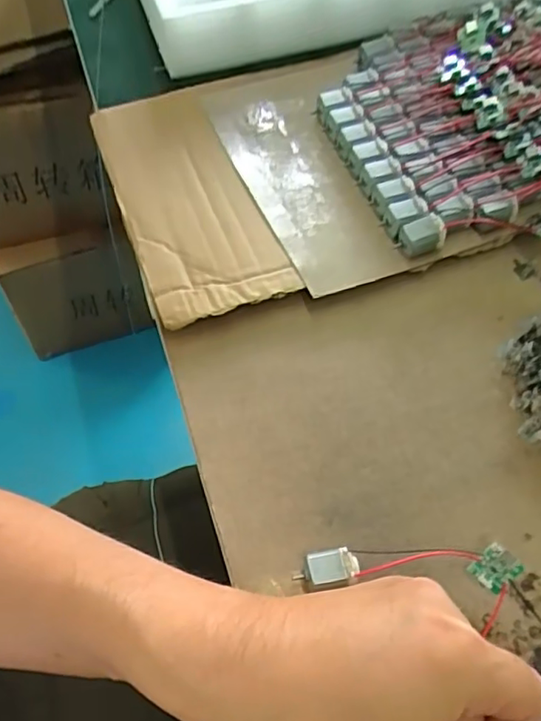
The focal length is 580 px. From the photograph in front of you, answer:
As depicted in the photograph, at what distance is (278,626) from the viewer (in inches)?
7.63

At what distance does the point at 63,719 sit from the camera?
299 mm

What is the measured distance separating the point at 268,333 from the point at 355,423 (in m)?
0.080

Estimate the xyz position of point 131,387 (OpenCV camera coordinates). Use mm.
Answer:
(-314, 74, 1283)

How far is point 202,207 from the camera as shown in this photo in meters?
0.407

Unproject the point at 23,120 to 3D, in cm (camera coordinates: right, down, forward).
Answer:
(-38.8, -35.1, 96.9)

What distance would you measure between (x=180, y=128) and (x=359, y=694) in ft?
1.362

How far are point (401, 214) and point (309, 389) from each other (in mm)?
128

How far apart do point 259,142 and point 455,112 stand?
0.129 metres

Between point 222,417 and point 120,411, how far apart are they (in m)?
1.027

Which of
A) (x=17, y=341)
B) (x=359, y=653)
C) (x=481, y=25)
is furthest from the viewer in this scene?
(x=17, y=341)

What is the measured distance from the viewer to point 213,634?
19.4 centimetres

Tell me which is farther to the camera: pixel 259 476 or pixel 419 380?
pixel 419 380

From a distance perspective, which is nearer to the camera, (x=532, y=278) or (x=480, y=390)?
(x=480, y=390)

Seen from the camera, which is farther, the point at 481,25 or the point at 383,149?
the point at 481,25

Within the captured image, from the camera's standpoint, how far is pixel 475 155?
40.5cm

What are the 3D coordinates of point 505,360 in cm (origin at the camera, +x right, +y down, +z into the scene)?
(13.1, 0.6, 34.5)

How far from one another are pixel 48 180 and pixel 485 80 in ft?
2.755

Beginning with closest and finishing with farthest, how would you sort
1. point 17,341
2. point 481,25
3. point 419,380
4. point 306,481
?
1. point 306,481
2. point 419,380
3. point 481,25
4. point 17,341

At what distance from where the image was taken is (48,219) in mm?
1078

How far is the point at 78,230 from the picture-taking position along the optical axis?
1.099m

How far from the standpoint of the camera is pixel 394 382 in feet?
1.086

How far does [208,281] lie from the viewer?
367mm
